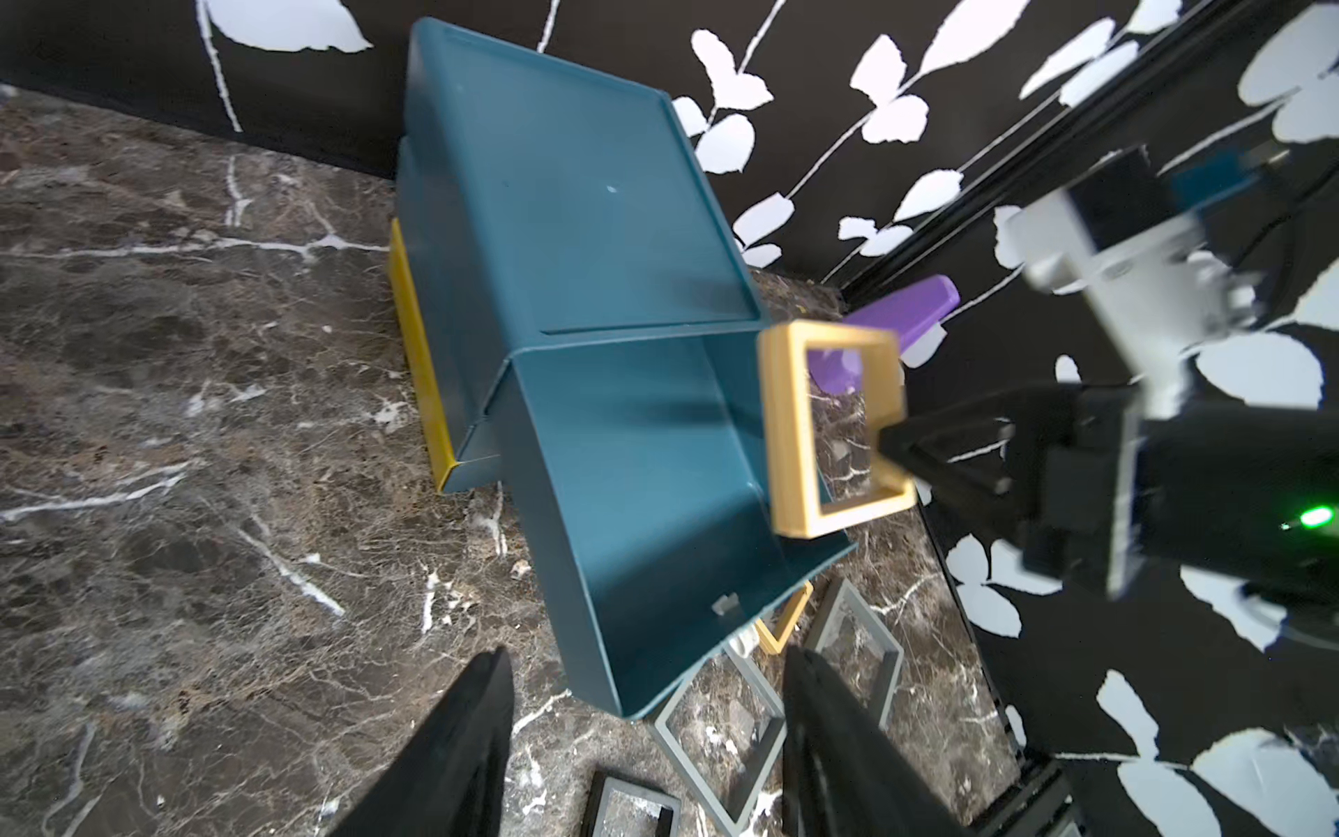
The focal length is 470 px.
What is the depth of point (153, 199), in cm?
36.0
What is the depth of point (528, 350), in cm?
21.4
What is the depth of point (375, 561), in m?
0.341
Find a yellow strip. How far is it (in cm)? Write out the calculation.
Position in the image: (429, 416)
Edges: (391, 240), (447, 477)
Apparent size = √((447 - 391)² + (477 - 240)²) = 244 px
Physical size ≈ 19.4 cm
Depth = focal length × physical size / apparent size = 470 × 19.4 / 244 = 37.4 cm
